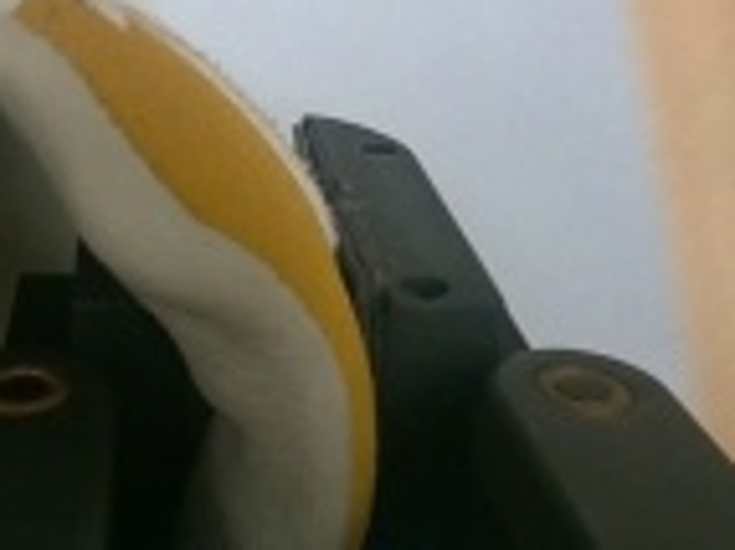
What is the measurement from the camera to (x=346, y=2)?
14.0cm

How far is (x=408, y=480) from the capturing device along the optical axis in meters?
0.081

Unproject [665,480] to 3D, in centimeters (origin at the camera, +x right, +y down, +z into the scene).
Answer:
(1.6, 1.2, 7.0)

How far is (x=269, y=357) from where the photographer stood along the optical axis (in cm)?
7.4

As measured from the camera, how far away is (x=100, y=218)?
7.2cm

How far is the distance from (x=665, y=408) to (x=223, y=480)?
30 millimetres

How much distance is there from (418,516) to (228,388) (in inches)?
0.66

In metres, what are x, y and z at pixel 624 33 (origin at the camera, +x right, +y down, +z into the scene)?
(0.032, -0.031, 0.150)

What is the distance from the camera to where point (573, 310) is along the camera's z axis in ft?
0.513

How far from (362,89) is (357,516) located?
0.075 metres

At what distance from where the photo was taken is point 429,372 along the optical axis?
0.262 ft

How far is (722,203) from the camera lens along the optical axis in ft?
0.595

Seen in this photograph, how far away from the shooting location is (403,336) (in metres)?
0.079

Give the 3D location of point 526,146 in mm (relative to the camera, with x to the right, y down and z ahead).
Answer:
(20, -17, 150)

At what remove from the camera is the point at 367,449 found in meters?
0.077

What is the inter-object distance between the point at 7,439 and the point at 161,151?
0.82 inches
